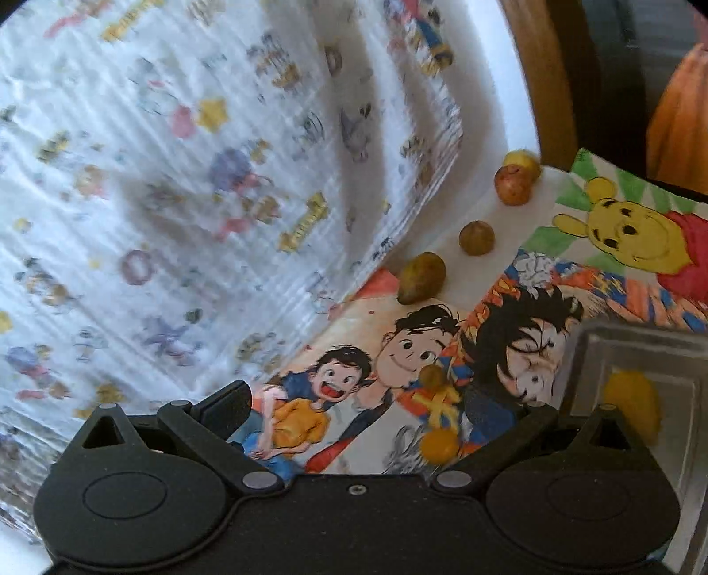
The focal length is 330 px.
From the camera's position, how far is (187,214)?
10.09 inches

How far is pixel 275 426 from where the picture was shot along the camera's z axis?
0.367 meters

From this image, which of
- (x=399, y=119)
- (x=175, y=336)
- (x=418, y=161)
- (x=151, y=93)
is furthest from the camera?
(x=418, y=161)

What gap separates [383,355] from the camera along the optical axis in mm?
385

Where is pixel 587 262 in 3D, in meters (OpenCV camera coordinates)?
(0.283, -0.052, 0.335)

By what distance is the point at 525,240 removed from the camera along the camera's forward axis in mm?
412

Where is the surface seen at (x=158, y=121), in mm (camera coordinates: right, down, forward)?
(-167, -153, 208)

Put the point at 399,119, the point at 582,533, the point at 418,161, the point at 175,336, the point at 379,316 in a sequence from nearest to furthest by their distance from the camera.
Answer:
the point at 582,533 < the point at 175,336 < the point at 399,119 < the point at 418,161 < the point at 379,316

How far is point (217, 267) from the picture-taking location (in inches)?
11.51

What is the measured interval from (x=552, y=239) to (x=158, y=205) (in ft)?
1.515

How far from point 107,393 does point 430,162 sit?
476 millimetres

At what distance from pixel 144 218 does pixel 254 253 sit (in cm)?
11.4

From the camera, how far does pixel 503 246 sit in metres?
0.423

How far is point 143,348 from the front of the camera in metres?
0.279

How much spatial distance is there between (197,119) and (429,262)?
0.974 ft

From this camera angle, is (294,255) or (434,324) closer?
(294,255)

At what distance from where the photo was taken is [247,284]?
12.47 inches

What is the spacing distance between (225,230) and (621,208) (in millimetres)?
527

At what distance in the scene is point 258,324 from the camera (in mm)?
341

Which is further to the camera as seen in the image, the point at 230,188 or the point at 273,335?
the point at 273,335

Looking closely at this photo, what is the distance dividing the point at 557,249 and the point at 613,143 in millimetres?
426

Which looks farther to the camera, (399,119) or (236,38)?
(399,119)

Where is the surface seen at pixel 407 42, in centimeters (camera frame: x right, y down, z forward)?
(6.0, -31.7, 30.4)
